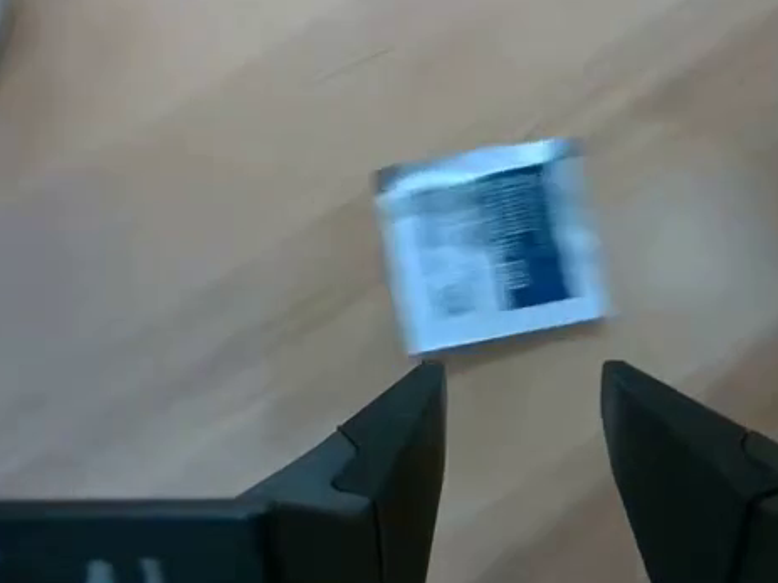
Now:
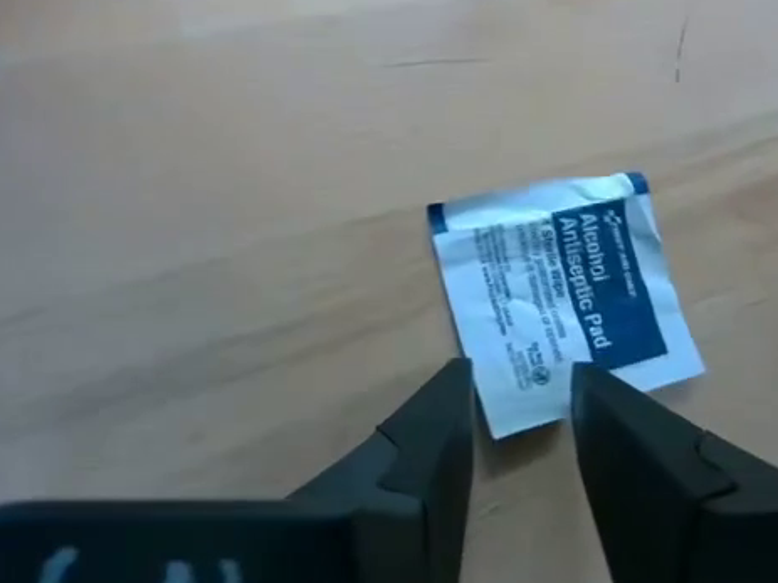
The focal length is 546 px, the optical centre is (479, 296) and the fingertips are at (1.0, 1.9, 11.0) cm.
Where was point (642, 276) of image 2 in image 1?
[560, 230]
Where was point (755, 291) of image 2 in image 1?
[674, 177]
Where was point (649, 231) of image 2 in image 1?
[565, 190]
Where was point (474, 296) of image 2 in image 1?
[407, 245]
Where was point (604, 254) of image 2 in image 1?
[527, 210]
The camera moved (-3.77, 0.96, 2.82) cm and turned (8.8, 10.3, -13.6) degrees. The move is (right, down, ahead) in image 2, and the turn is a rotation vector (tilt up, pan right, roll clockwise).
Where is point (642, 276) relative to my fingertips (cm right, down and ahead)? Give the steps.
In image 1: (560, 230)
Lens distortion: small
Without the rotation = (560, 230) rotated by (-8.8, -10.3, 13.6) degrees = (465, 323)
Shift in x = 465 − 642 = -177 px
Pixels from centre = 465 − 479 = -14 px
Depth = (focal length × move right − pixels from centre × move ahead) ÷ shift = (546 × (-3.77) − (-14) × 2.82) ÷ (-177) = (-2058.42 − (-39.48)) ÷ (-177) = -2018.94 ÷ (-177) = 11.4 cm
Right of the camera = (x − centre x) × depth ÷ focal length = (642 − 479) × 11.4 ÷ 546 = 3.4 cm
Down from the camera = (y − centre y) × depth ÷ focal length = (276 − 296) × 11.4 ÷ 546 = -0.4 cm
From the fingertips = (right, down, depth) − fingertips = (3.4, -0.4, 11.4) − (1.0, 1.9, 11.0) = (2.4, -2.3, 0.4) cm
Between the fingers? no
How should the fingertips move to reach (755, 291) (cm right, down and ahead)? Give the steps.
In image 1: (674, 177)
Lens distortion: small
Without the rotation = (674, 177) rotated by (-8.8, -10.3, 13.6) degrees = (579, 300)
Shift in x = 579 − 755 = -176 px
Pixels from centre = 579 − 479 = 100 px
Depth = (focal length × move right − pixels from centre × move ahead) ÷ shift = (546 × (-3.77) − 100 × 2.82) ÷ (-176) = (-2058.42 − 282) ÷ (-176) = -2340.42 ÷ (-176) = 13.3 cm
Right of the camera = (x − centre x) × depth ÷ focal length = (755 − 479) × 13.3 ÷ 546 = 6.7 cm
Down from the camera = (y − centre y) × depth ÷ focal length = (291 − 296) × 13.3 ÷ 546 = -0.1 cm
From the fingertips = (right, down, depth) − fingertips = (6.7, -0.1, 13.3) − (1.0, 1.9, 11.0) = (5.7, -2.0, 2.3) cm
Between the fingers? no
